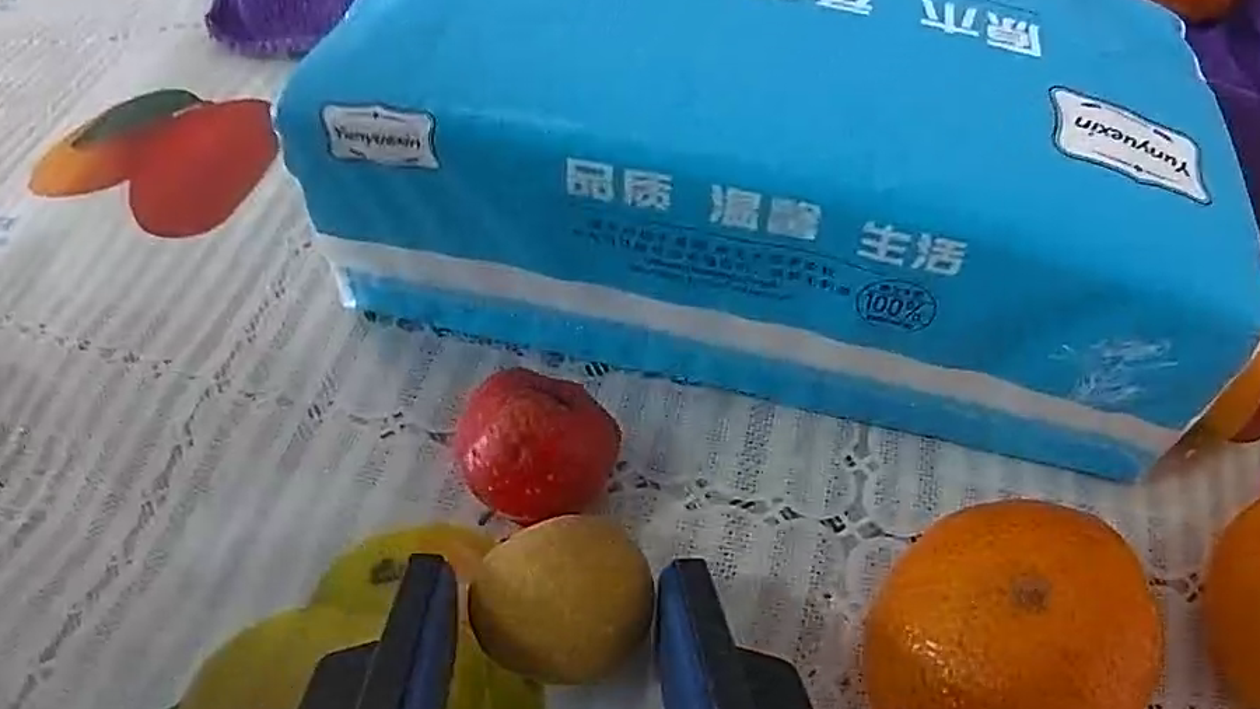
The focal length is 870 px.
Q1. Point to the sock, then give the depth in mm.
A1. no sock in view

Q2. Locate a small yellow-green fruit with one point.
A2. x=562, y=599

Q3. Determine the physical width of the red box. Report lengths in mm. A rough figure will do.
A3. not found

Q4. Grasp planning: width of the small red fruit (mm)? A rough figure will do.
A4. 25 mm

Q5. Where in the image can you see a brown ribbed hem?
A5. not in this picture

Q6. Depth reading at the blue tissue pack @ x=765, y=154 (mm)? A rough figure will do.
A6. 107 mm

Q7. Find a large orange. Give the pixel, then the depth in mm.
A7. x=1017, y=648, 90 mm

